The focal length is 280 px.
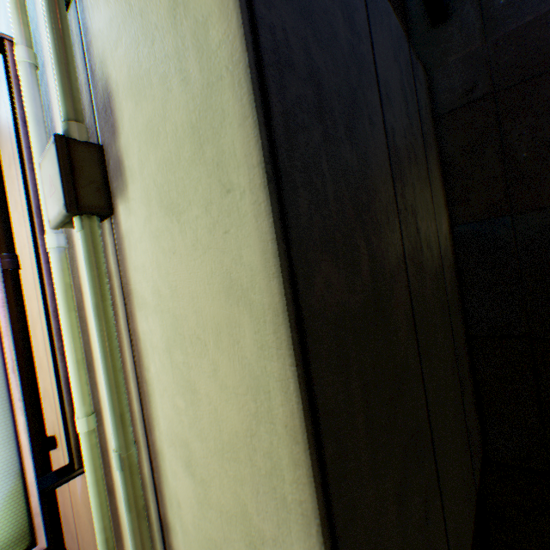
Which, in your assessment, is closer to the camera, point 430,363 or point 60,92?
point 60,92

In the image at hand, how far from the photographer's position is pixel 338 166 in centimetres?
90

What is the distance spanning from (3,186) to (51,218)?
1.68m

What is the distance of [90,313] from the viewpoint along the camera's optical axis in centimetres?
152

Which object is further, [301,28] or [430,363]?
[430,363]

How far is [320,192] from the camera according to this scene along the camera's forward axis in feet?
2.62

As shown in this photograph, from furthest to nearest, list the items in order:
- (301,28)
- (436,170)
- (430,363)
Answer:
(436,170)
(430,363)
(301,28)

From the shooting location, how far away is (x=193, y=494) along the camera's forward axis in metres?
0.99

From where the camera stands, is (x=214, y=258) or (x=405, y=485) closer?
(x=214, y=258)

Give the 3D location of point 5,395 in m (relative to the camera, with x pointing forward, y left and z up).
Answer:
(1.54, 1.51, -0.68)

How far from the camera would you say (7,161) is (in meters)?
2.64

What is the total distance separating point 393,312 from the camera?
1146mm

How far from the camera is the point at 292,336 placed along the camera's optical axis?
625 millimetres

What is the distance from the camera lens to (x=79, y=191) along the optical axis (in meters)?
1.08

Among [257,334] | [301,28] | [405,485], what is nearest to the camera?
[257,334]

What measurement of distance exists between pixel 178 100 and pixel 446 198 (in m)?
2.57

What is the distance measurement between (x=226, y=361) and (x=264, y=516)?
43 cm

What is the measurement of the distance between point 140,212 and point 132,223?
8 cm

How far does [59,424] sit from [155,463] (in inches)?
74.3

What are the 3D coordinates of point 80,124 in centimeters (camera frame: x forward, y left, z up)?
(111, 78, 61)

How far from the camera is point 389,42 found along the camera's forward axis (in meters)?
1.61

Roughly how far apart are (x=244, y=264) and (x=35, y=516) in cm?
209

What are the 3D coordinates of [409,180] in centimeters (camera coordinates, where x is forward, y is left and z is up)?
(160, -78, 55)
